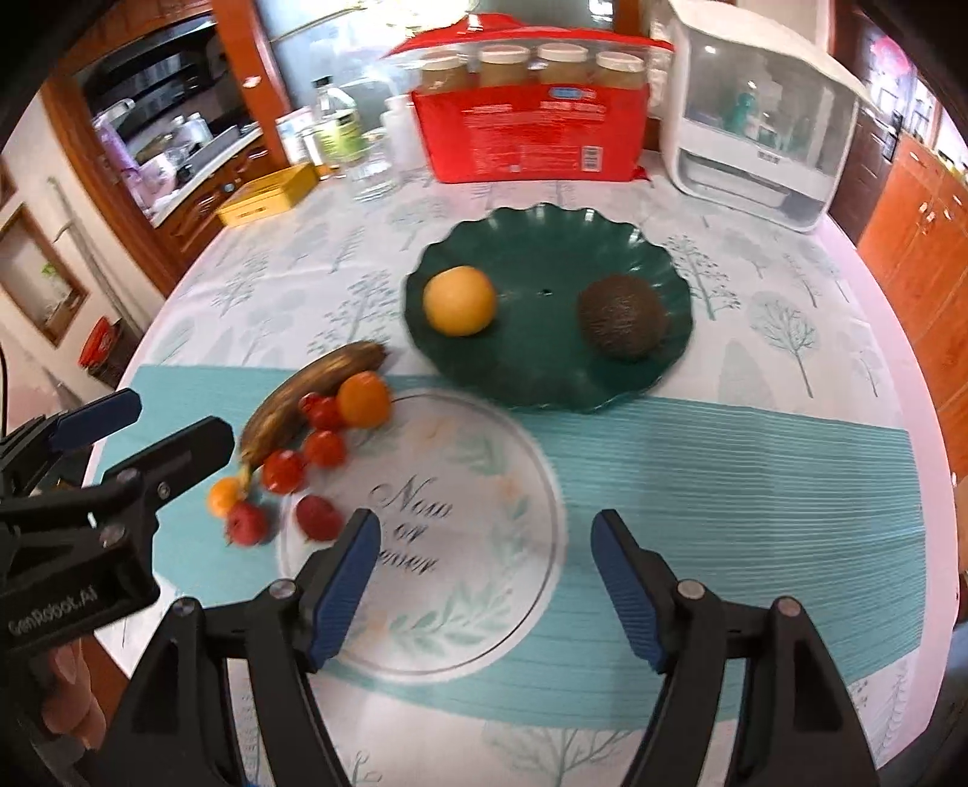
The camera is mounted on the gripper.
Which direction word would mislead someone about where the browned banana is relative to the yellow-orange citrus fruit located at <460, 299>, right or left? Right
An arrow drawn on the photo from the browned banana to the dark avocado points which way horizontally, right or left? Right
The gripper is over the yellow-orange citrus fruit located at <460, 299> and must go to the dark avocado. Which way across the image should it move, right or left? Right
